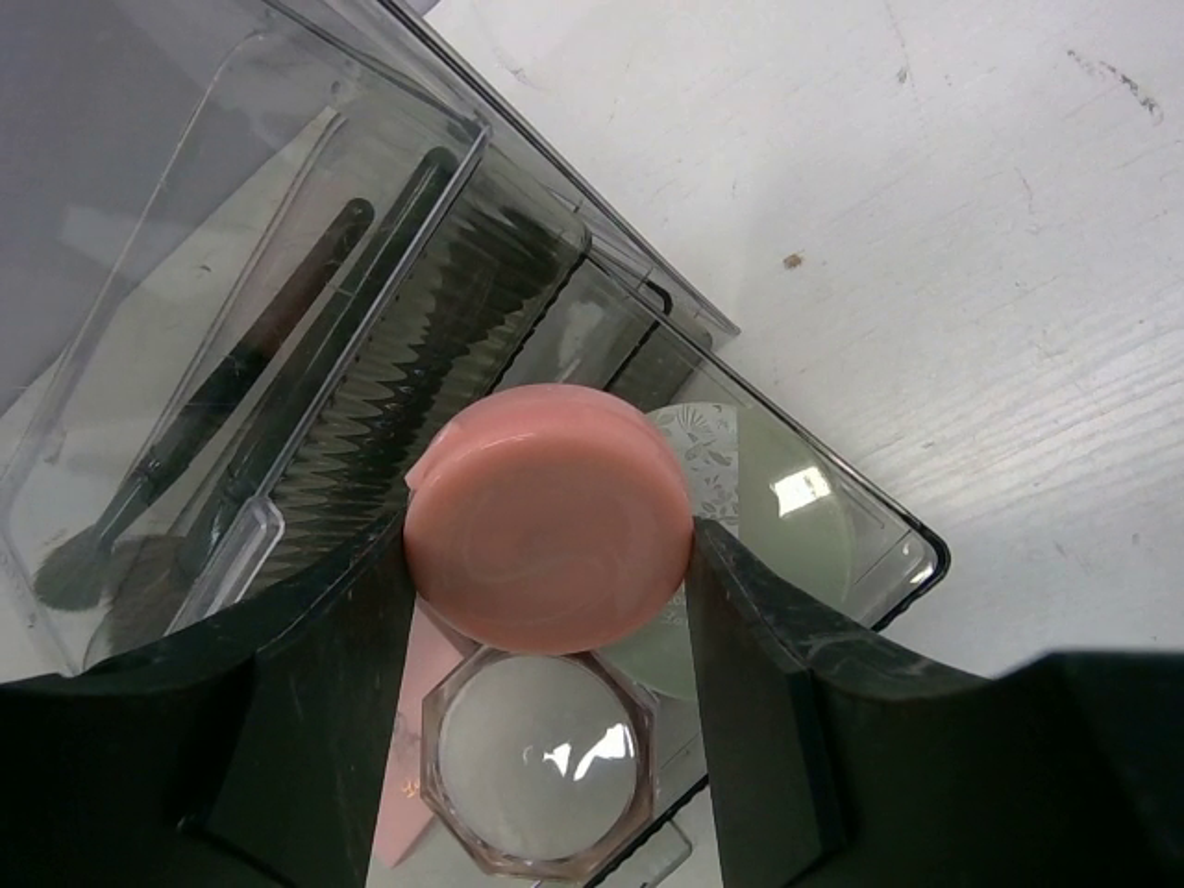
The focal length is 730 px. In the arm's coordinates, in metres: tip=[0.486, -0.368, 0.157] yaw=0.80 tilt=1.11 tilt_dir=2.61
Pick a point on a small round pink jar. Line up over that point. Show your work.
Small round pink jar: at (544, 518)
Going straight down, the gripper lands at: (552, 532)
Gap right in the image ≈ 0.006 m
Gap up in the image ≈ 0.002 m
Image right, in the arm's axes = (cos(yaw), sin(yaw)) = (cos(0.80), sin(0.80)) = (0.697, 0.717)
Image up, in the arm's axes = (-sin(yaw), cos(yaw)) = (-0.717, 0.697)
Move = gap right · image right + gap up · image up = 0.006 · (0.697, 0.717) + 0.002 · (-0.717, 0.697) = (0.003, 0.006) m
Goal = tip + move = (0.486, -0.368) + (0.003, 0.006) = (0.489, -0.362) m
Distance to move = √(0.003² + 0.006²) = 0.007 m
Lined up already (within 0.02 m)? 0.007 < 0.02, so yes
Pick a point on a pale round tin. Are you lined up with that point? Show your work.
Pale round tin: at (768, 518)
Going straight down, the gripper lands at: (552, 532)
Gap right in the image ≈ 0.034 m
Gap up in the image ≈ 0.005 m
Image right, in the arm's axes = (cos(yaw), sin(yaw)) = (cos(0.80), sin(0.80)) = (0.697, 0.717)
Image up, in the arm's axes = (-sin(yaw), cos(yaw)) = (-0.717, 0.697)
Move = gap right · image right + gap up · image up = 0.034 · (0.697, 0.717) + 0.005 · (-0.717, 0.697) = (0.020, 0.028) m
Goal = tip + move = (0.486, -0.368) + (0.020, 0.028) = (0.506, -0.340) m
Distance to move = √(0.020² + 0.028²) = 0.034 m
Lined up (within 0.02 m)? 0.034 ≥ 0.02, so no
